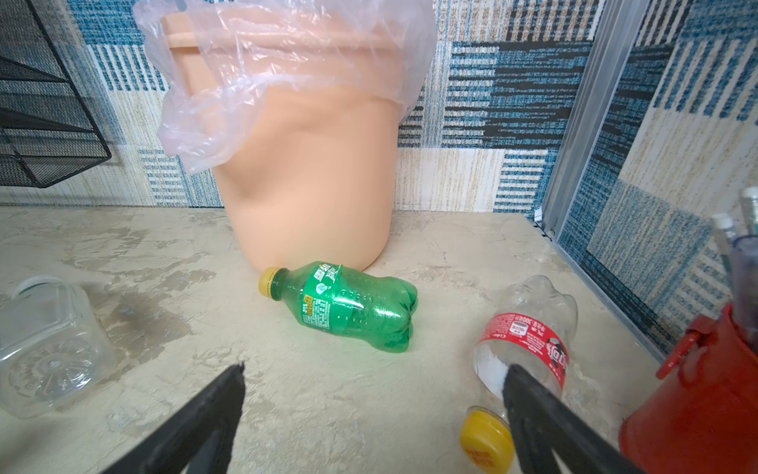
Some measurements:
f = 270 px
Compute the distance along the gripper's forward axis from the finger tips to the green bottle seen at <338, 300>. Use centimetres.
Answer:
12.1 cm along the approach axis.
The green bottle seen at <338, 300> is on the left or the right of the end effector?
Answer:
Left, judging by the image.
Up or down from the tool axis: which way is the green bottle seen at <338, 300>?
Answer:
The gripper should go down.
